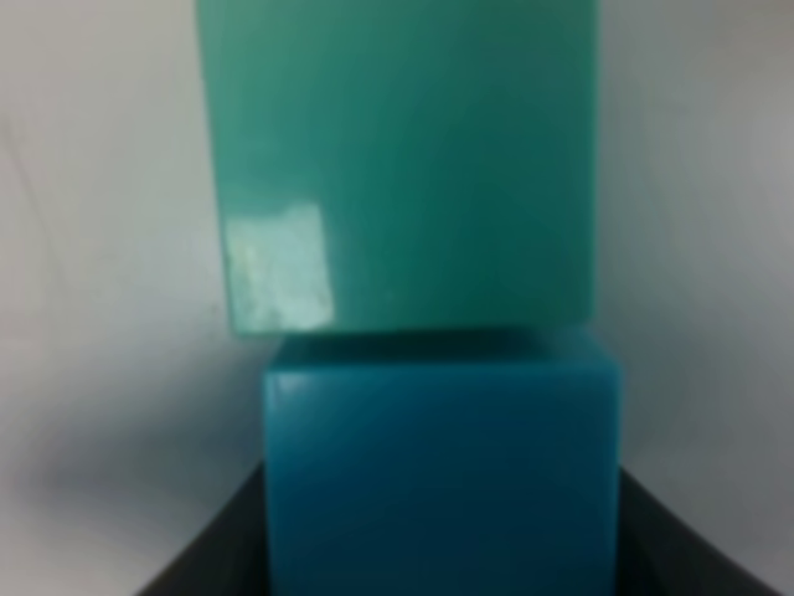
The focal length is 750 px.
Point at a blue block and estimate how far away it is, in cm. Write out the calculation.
Position in the image: (442, 465)
Endpoints: (267, 463), (617, 463)
Size in the image = 617 − 267 = 350 px
Physical size ≈ 4.2 cm
Depth = focal length × physical size ÷ size in the image = 750 × 4.2 ÷ 350 = 9.0 cm
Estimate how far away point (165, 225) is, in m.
0.113
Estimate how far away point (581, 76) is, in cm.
8.3
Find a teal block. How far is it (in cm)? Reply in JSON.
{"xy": [403, 143], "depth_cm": 8.5}
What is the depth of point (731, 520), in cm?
9.3
